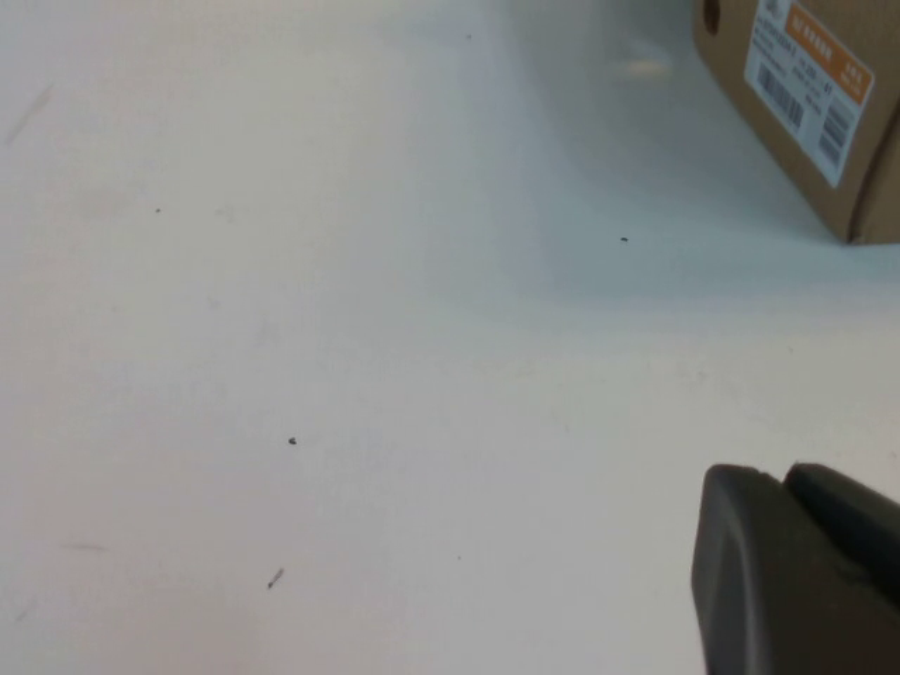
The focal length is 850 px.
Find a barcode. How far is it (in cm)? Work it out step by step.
Location: (838, 120)
Edges: (827, 158), (843, 105)
Size in the image = √((843 - 827)² + (158 - 105)²) = 55 px
True size ≈ 2.1 cm
Distance from the camera = focal length × true size / size in the image = 850 × 2.1 / 55 = 32.5 cm
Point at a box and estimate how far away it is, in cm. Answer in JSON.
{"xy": [807, 69], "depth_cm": 36.6}
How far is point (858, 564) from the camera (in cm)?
8.5
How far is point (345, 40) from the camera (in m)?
0.513
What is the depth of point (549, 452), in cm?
27.6
